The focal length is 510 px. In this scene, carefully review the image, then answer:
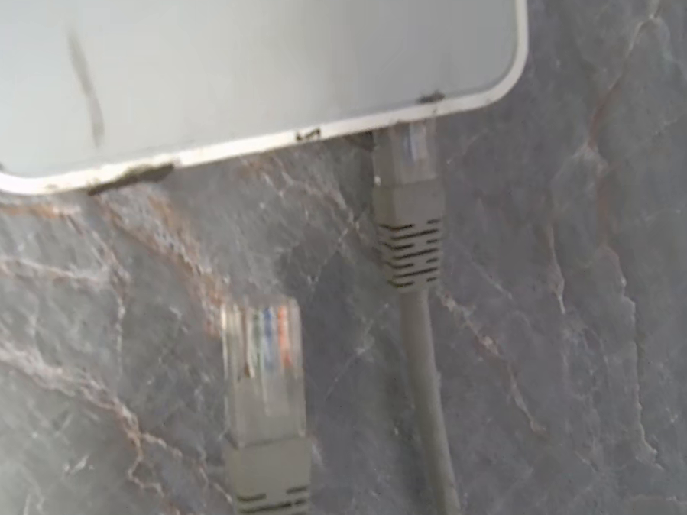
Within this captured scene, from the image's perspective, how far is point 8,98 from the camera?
0.071 m

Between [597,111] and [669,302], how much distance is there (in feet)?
0.202

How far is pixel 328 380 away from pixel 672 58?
12.3 cm

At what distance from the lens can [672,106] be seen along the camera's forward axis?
160 millimetres

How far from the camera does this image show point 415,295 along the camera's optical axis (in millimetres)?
131

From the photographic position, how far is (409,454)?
0.454 feet

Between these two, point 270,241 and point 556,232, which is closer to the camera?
point 270,241

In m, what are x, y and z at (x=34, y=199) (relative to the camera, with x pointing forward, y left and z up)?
(0.093, 0.060, 0.011)

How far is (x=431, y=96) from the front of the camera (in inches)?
4.01

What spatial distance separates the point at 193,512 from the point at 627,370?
0.434ft

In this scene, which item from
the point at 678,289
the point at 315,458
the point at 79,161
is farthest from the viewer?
the point at 678,289

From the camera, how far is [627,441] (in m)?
0.172

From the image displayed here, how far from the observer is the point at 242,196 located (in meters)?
0.111

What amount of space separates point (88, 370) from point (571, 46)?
13.7 centimetres

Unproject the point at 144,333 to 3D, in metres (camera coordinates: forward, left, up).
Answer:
(0.105, 0.043, -0.015)

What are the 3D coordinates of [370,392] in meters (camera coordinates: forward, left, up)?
(0.131, -0.006, -0.032)

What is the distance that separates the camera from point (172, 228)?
0.105 m

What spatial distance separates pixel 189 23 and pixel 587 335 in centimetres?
13.3

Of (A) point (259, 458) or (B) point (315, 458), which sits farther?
(B) point (315, 458)

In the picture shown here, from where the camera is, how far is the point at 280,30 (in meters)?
0.088

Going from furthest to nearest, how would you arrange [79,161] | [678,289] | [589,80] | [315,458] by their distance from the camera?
[678,289] → [589,80] → [315,458] → [79,161]

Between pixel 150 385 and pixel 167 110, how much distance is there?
56mm

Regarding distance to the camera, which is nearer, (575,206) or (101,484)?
(101,484)
